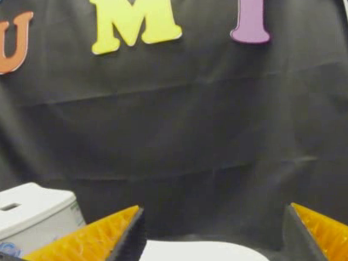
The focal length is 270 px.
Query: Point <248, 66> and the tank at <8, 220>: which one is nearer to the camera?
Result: the tank at <8, 220>
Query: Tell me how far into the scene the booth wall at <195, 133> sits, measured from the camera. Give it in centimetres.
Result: 109.1 centimetres
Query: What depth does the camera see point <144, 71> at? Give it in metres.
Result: 1.086 metres
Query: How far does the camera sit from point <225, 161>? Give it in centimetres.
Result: 109.1 centimetres
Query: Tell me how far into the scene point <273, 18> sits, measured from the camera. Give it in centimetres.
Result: 93.1 centimetres
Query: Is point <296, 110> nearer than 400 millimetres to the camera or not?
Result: no
